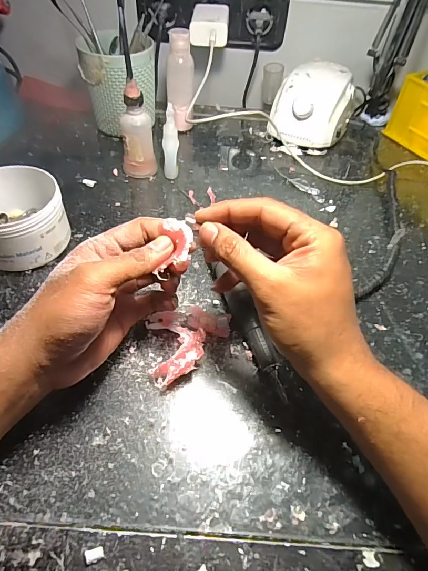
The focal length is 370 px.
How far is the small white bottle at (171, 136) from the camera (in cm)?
44.4
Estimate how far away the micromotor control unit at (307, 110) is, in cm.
53.9
